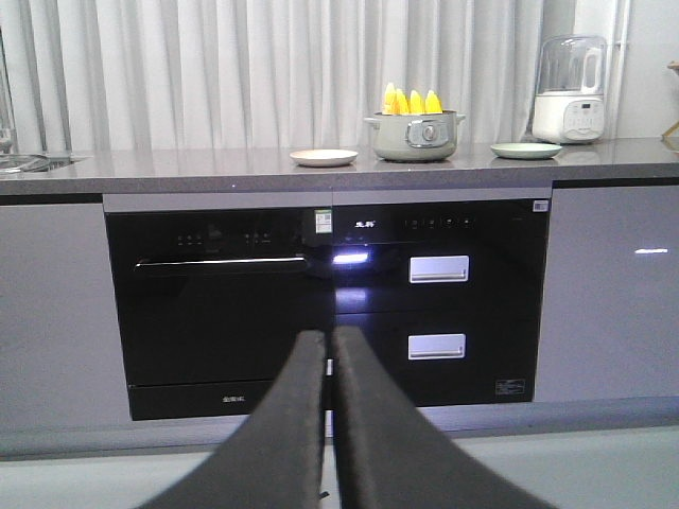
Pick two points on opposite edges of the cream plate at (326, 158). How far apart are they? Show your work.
True size ~ 17.9 cm
Endpoints: (291, 158), (355, 158)
Apparent size = 355 - 291 = 64 px
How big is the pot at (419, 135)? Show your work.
True size ~ 23.1 cm
Endpoints: (373, 138), (456, 134)
Apparent size = sqrt((456 - 373)**2 + (138 - 134)**2) = 83 px
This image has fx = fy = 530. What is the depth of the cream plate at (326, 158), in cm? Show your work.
Distance from the camera = focal length * true size / apparent size = 530 * 17.9 / 64 = 148.2 cm
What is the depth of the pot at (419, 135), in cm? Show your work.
Distance from the camera = focal length * true size / apparent size = 530 * 23.1 / 83 = 147.5 cm
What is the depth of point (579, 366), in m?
1.554
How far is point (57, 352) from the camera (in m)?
1.441
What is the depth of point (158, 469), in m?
1.483
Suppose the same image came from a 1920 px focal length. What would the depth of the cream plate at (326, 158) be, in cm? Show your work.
Distance from the camera = focal length * true size / apparent size = 1920 * 17.9 / 64 = 537.0 cm
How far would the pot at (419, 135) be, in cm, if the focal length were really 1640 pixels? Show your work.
Distance from the camera = focal length * true size / apparent size = 1640 * 23.1 / 83 = 456.4 cm
